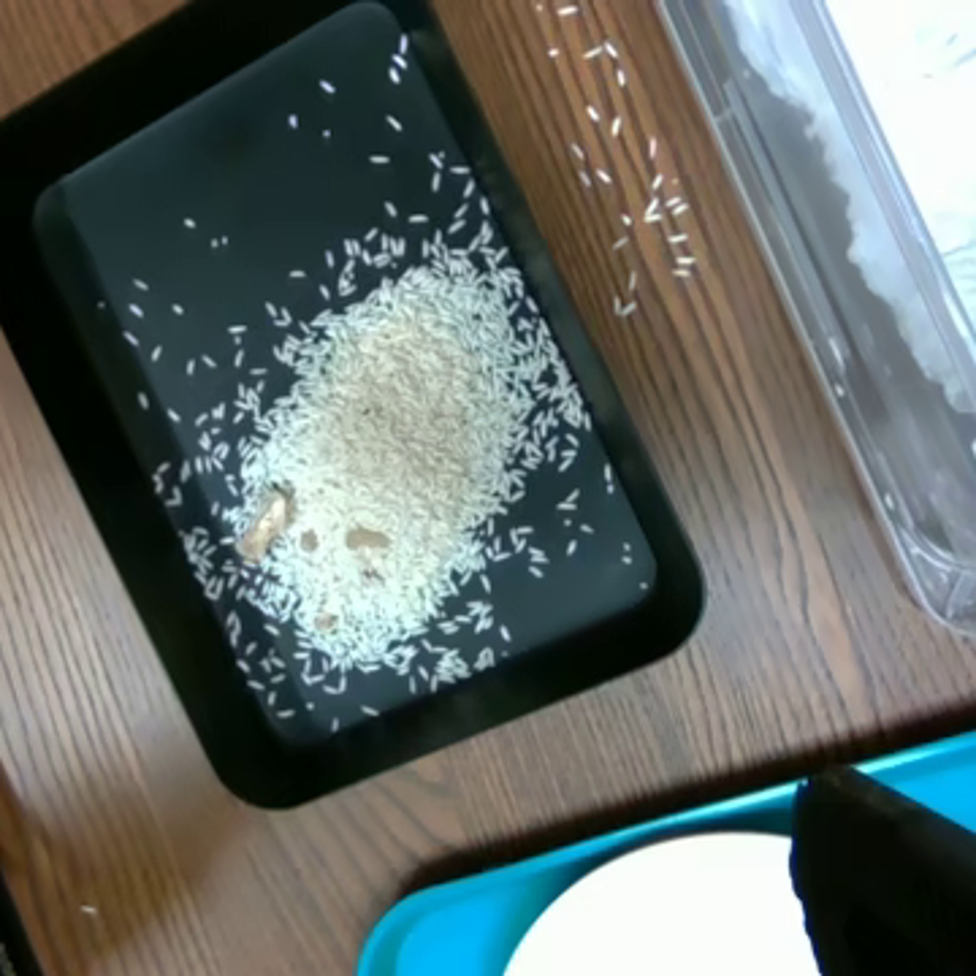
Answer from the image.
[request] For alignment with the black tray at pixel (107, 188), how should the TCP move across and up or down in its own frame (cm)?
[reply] 10.8cm left, 2.7cm up
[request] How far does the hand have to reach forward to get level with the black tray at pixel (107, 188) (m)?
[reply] 0.297m
